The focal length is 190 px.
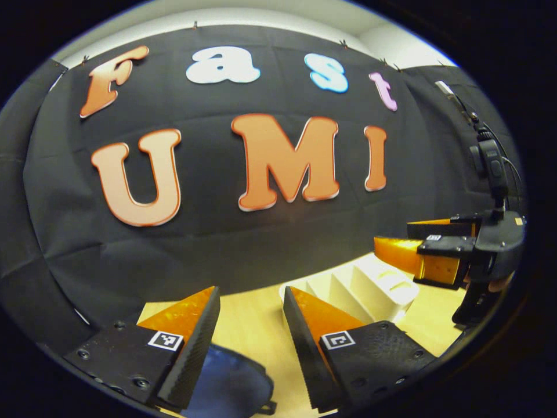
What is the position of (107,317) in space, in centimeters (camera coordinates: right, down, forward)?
(-66.7, 51.3, 37.7)

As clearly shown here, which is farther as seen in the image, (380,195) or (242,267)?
(380,195)

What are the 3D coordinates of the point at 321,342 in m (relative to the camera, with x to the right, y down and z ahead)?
(0.024, 0.070, 0.065)

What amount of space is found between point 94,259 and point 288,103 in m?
0.917

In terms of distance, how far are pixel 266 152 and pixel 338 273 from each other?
0.468 metres

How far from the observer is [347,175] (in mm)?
679

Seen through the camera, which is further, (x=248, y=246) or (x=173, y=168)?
(x=248, y=246)

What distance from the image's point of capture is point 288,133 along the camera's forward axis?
54.2 cm

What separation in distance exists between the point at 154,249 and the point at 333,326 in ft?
2.051

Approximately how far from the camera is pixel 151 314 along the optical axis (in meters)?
0.502

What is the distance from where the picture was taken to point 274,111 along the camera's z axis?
0.511 m

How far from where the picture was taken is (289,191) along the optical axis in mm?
601

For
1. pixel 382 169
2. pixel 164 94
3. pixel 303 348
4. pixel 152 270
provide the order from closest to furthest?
pixel 303 348 < pixel 164 94 < pixel 152 270 < pixel 382 169

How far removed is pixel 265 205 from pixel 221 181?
161 mm

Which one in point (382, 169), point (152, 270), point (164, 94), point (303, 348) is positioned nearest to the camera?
point (303, 348)

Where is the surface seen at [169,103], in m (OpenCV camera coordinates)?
(-0.298, -0.357, 0.388)

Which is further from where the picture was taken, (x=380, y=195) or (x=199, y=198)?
(x=380, y=195)

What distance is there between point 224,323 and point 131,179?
0.617m

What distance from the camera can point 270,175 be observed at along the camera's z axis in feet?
1.837

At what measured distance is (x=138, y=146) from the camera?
1.276 ft

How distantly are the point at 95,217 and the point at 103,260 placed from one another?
18.9cm

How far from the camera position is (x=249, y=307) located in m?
0.594

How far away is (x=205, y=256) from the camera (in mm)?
580
